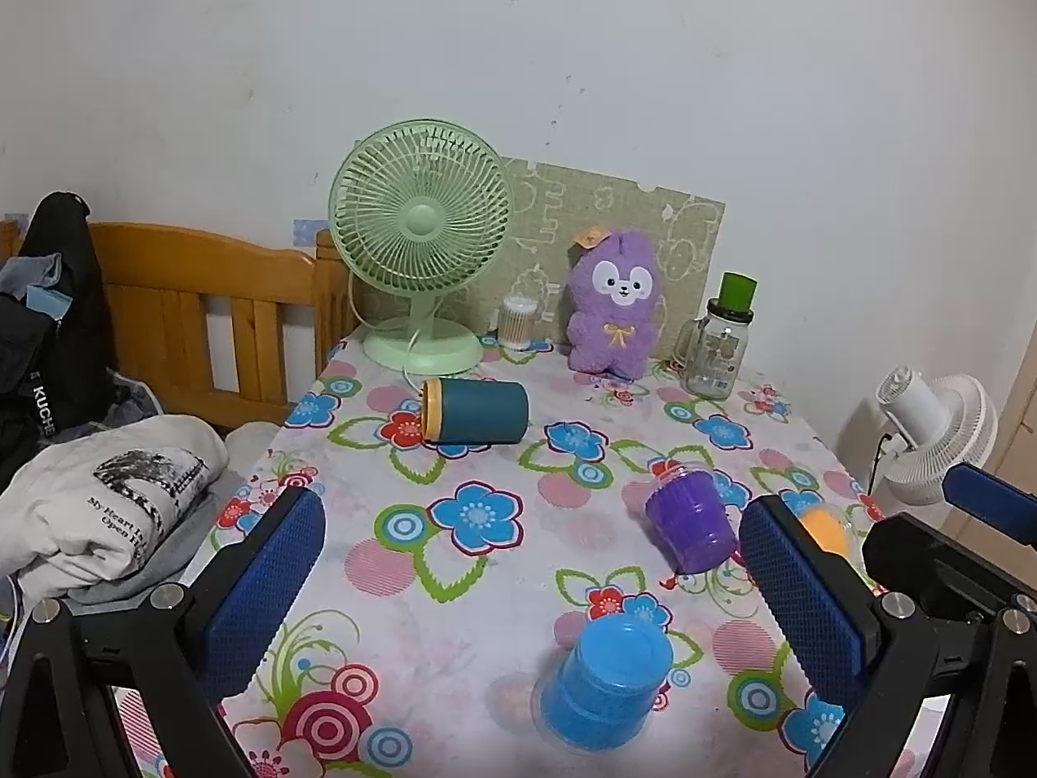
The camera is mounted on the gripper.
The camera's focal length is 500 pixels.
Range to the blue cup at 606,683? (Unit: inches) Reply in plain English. Relative to the camera, the blue cup at 606,683 sits at a depth of 8.2 in.
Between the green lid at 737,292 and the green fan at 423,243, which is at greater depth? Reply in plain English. Depth comparison of the green lid at 737,292 and the green fan at 423,243: the farther is the green lid.
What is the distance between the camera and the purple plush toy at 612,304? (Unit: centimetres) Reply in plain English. The camera is separated from the purple plush toy at 612,304 by 71.9 cm.
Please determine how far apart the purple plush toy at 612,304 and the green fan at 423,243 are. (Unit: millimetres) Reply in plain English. The distance of the purple plush toy at 612,304 from the green fan at 423,243 is about 298 mm.
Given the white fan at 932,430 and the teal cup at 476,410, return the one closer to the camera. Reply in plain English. Of the white fan at 932,430 and the teal cup at 476,410, the camera is closer to the teal cup.
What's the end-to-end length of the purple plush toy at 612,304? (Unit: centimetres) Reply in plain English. The estimate for the length of the purple plush toy at 612,304 is 21.8 cm.
